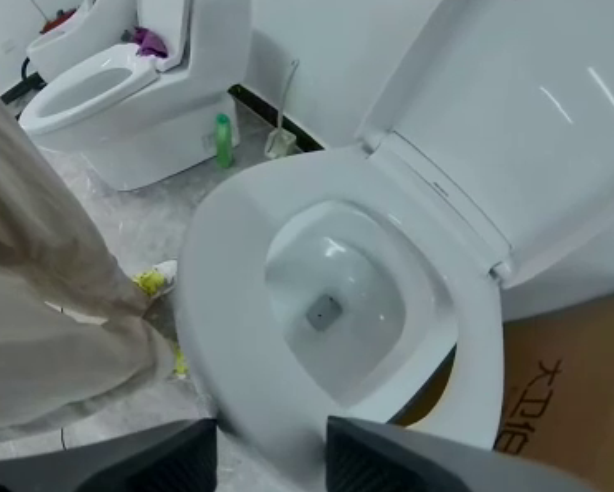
the point at 151,237 camera distance: 75.6 centimeters.
the point at 166,370 camera distance: 47.7 centimeters.
the toilet bowl at 325,305 camera distance: 61.7 centimeters.
the point at 108,181 camera distance: 77.0 centimeters.
the point at 171,135 camera distance: 76.7 centimeters.
the point at 374,295 camera distance: 50.9 centimeters.
viewer distance to the point at 227,149: 87.2 centimeters.
range the point at 227,149 to the toilet bowl at 325,305: 65.3 centimeters.
